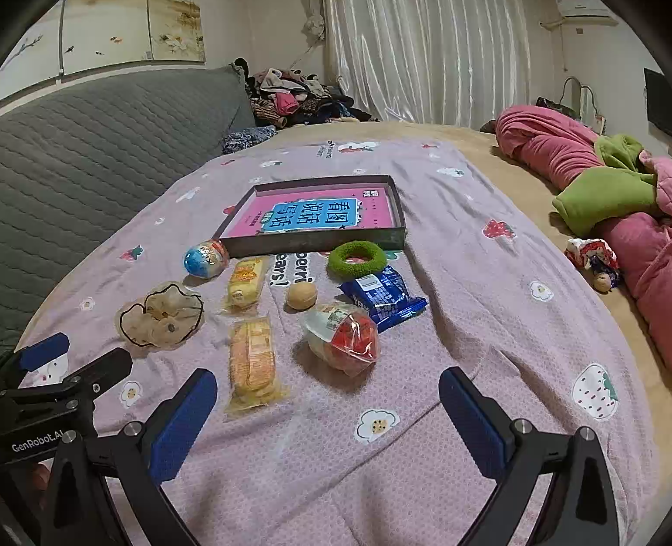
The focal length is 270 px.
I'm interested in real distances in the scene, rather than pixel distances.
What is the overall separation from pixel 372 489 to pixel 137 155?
3.545ft

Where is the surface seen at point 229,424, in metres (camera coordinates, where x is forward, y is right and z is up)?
(0.177, -0.086, -0.120)

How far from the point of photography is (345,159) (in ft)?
2.380

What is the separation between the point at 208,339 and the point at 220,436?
0.119m

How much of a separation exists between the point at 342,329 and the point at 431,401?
0.094 meters

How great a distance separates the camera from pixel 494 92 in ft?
6.505

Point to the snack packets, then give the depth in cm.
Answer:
(251, 358), 20.5 cm

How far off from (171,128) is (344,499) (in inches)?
49.88

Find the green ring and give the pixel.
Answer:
(356, 258)

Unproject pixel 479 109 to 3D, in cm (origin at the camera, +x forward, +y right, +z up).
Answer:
(213.3, 151.4, 175.4)

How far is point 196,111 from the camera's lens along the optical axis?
1.011 meters

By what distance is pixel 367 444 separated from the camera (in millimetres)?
165

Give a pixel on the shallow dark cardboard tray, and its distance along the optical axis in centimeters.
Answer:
(318, 244), 38.4 centimeters

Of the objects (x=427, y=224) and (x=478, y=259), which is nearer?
(x=478, y=259)

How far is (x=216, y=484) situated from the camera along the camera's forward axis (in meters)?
0.136

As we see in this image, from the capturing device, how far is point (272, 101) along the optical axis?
5.301 ft

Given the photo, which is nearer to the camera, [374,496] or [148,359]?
[374,496]

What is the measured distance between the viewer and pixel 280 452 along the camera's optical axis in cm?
16.2

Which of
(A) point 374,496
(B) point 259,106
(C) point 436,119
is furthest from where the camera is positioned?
(C) point 436,119

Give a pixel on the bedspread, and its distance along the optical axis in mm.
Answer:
(462, 293), 276 mm

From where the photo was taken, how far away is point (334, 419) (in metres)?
0.182
